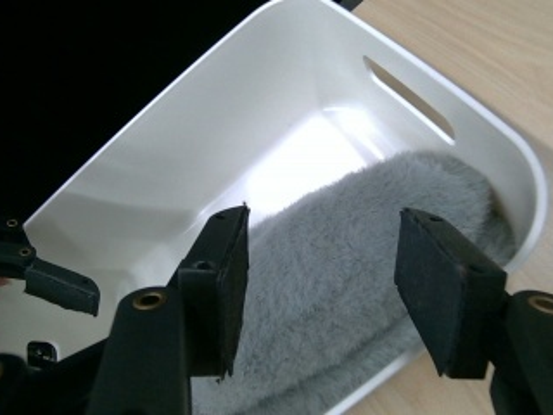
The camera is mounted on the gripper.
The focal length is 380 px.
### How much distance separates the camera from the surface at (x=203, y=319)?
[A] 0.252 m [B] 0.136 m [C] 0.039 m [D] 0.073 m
[D]

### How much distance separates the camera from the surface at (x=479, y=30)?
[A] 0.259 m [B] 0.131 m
[A]

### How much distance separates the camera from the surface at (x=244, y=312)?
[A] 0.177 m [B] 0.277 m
[A]

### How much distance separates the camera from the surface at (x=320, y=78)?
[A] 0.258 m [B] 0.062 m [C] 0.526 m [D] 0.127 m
[A]

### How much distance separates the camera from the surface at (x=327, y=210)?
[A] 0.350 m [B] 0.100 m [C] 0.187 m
[C]

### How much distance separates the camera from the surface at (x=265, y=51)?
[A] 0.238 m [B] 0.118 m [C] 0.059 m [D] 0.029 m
[A]

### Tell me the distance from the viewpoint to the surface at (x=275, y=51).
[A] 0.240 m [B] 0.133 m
[A]

